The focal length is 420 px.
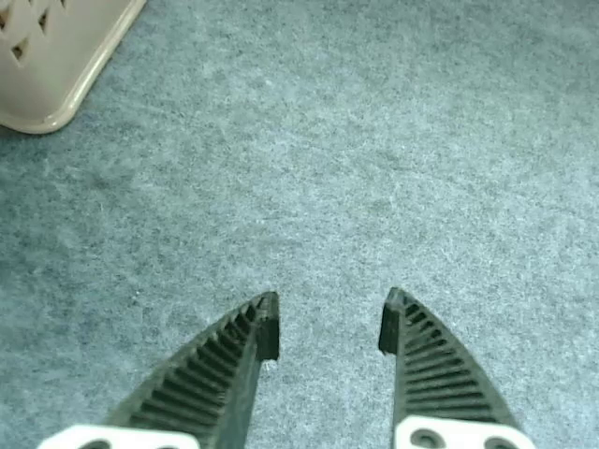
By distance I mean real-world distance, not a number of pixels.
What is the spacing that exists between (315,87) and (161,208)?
0.116m

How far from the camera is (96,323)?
0.184 meters

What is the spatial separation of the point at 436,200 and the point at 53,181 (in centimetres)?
19.9

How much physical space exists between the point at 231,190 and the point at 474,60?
0.637 feet

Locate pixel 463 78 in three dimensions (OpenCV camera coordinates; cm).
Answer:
(10.1, -9.8, 28.3)

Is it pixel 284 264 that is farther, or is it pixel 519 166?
pixel 519 166

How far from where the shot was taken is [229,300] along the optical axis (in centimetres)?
20.0

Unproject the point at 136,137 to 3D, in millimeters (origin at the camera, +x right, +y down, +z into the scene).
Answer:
(-90, -44, 217)

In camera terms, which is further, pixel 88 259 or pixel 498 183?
pixel 498 183

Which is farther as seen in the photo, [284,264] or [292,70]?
[292,70]

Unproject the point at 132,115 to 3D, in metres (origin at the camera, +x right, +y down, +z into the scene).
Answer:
(-0.093, -0.057, 0.221)

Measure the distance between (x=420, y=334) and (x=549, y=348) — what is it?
164mm

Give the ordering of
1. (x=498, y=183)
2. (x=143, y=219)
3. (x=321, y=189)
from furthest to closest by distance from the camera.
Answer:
1. (x=498, y=183)
2. (x=321, y=189)
3. (x=143, y=219)

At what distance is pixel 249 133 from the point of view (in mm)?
232

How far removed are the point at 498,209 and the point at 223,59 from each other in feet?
0.606

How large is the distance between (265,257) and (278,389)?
2.43 inches

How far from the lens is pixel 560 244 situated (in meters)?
0.255

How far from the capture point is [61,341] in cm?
17.9

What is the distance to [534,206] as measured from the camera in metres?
0.260

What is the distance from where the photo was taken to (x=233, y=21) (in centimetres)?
25.6

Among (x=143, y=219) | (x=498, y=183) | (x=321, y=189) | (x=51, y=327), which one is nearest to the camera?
(x=51, y=327)

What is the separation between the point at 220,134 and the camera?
0.748 feet

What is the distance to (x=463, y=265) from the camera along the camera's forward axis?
9.26 inches
